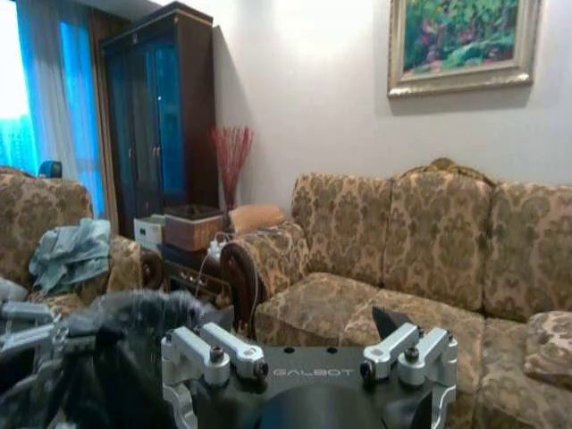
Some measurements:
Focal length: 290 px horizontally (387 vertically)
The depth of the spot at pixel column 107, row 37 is 3.38 m.
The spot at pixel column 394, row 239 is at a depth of 1.80 m.
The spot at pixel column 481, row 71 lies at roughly 1.72 m from the camera.
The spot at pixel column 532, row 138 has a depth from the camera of 1.63 m.
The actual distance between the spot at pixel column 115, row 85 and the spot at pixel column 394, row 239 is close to 3.38 m.
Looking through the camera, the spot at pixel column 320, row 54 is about 2.31 m away.
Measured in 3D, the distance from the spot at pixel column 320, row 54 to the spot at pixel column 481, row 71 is 1.12 m.
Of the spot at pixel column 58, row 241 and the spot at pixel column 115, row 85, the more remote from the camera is the spot at pixel column 115, row 85.
